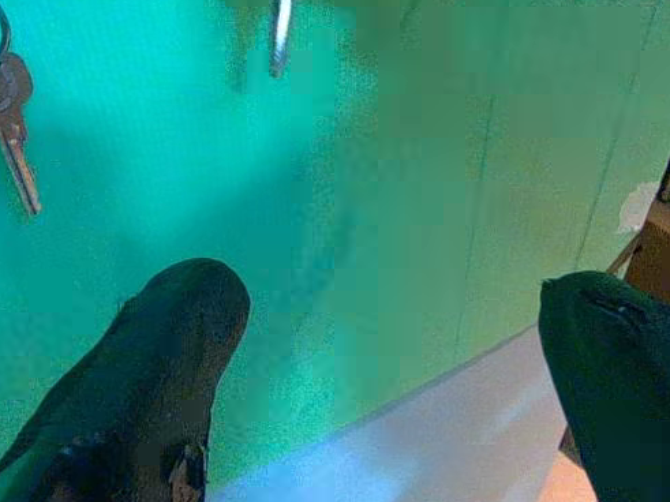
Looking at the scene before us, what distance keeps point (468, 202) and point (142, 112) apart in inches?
7.36

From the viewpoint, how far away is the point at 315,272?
27.5 cm

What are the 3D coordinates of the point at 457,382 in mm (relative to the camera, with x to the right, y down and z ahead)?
(93, 100, 421)

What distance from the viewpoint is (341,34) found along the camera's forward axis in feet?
0.706

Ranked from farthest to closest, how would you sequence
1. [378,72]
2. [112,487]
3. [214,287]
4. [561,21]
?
[561,21] → [378,72] → [214,287] → [112,487]

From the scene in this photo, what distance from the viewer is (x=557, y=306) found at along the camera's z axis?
9.4 cm

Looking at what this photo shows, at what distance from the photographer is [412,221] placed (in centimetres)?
29.4

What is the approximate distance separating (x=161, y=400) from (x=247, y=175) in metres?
0.166

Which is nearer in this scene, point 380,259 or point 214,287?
point 214,287

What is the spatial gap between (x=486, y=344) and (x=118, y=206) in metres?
0.297

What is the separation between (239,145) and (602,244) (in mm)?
328

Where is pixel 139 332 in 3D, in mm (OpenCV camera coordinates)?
(-27, 11, 76)

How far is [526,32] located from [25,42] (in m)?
0.216

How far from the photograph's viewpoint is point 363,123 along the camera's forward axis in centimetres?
24.3

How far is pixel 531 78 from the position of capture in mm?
286

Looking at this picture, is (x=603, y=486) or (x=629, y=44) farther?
(x=629, y=44)

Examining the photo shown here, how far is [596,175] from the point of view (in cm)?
37.2

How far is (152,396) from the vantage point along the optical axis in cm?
6.6

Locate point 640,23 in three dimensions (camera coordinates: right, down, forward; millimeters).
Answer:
(175, -130, 313)

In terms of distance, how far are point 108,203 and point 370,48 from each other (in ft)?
0.391

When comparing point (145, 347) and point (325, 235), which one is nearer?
point (145, 347)

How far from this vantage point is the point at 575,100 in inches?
12.46

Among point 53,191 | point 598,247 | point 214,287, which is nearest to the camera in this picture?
point 214,287
